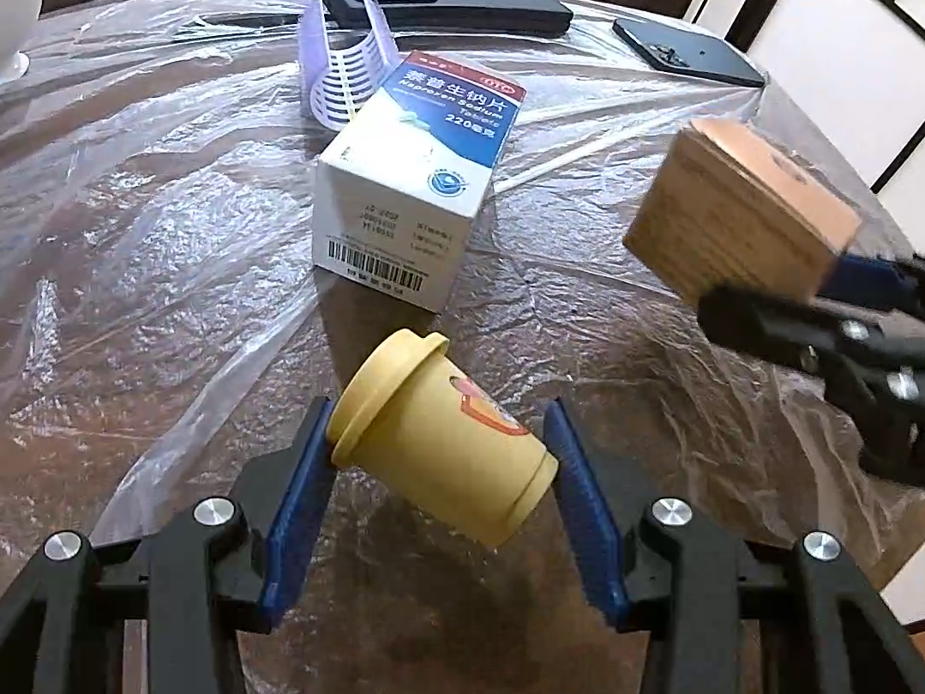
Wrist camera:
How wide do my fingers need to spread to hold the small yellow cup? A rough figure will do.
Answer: about 3 cm
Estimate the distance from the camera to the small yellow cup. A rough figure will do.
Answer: about 10 cm
